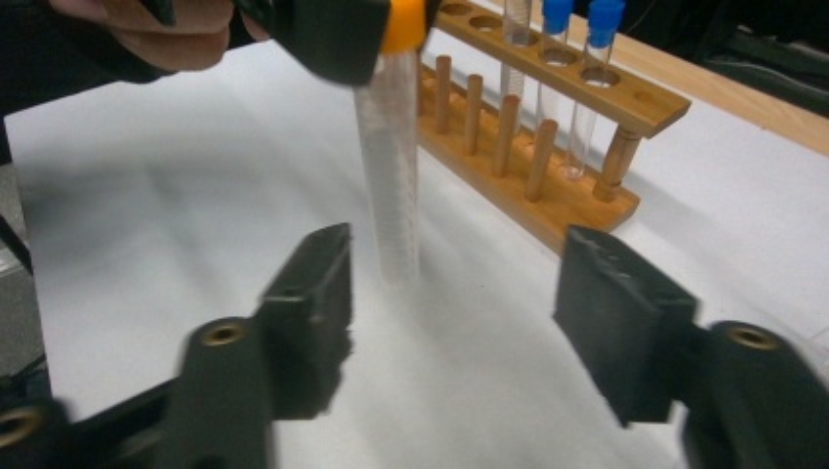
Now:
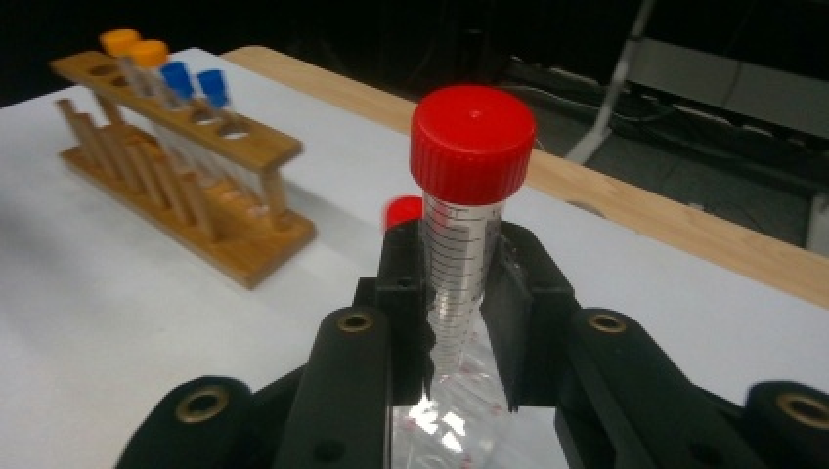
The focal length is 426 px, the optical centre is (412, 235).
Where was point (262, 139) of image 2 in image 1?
[644, 93]
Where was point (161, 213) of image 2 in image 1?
[464, 159]
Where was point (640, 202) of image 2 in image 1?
out of view
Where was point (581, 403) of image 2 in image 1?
on the gripper
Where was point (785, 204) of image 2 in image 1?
out of view
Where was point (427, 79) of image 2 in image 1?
hidden
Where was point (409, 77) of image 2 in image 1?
hidden
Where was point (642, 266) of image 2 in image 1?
out of view
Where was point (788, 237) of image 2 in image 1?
out of view
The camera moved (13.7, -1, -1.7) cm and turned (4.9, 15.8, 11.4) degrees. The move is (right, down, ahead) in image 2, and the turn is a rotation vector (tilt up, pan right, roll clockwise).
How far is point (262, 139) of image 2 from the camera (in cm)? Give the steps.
Match in image 1: (644, 93)
Lens distortion: small
Corrected for the turn = (644, 93) rotated by (-4.9, -15.8, -11.4) degrees = (481, 116)
Parallax in x = 481 − 262 = 219 px
Pixels from centre = 481 − 412 = 69 px
Depth = (focal length × move right − pixels from centre × move ahead) / parallax = (426 × 13.7 − 69 × (-1.7)) / 219 = (5836.2 − (-117.3)) / 219 = 5953.5 / 219 = 27.2 cm
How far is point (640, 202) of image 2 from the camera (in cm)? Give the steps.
Match in image 1: out of view, so can't triangulate
Depth ≈ 41.3 cm
